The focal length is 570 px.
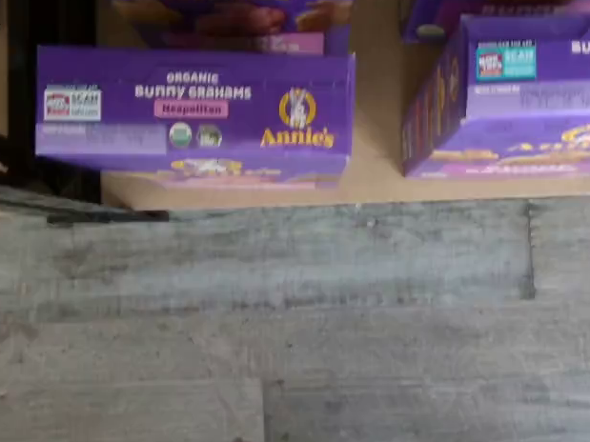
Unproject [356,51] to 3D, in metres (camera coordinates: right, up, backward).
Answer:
(0.047, 0.131, -0.448)

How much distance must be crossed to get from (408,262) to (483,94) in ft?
0.918

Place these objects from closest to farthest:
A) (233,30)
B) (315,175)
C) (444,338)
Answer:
(315,175) → (233,30) → (444,338)

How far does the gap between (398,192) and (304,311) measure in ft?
0.464

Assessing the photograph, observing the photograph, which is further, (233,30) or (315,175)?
(233,30)

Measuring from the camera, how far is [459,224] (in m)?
0.506

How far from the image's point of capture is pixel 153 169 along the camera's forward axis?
0.970ft

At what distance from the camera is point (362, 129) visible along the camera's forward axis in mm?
444

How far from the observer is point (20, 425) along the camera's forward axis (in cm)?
51.8

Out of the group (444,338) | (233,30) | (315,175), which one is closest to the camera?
(315,175)

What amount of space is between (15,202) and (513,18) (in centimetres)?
28.9

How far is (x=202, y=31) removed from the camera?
359 millimetres

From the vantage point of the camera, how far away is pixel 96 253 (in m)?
0.525

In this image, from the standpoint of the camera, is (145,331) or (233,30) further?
(145,331)

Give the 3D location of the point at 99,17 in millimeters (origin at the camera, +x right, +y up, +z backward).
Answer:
(-151, 157, -453)

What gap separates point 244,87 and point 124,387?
1.192 feet

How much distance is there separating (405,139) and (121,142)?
0.234 m

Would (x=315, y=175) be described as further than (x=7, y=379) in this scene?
No

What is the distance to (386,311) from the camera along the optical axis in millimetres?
504

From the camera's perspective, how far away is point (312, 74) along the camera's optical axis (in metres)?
0.245

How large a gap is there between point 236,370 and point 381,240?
173 millimetres

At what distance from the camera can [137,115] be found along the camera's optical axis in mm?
247

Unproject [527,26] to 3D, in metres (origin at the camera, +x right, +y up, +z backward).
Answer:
(0.097, 0.081, -0.243)
